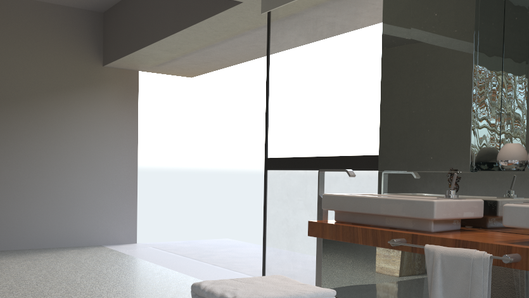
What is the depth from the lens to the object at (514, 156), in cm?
264.5
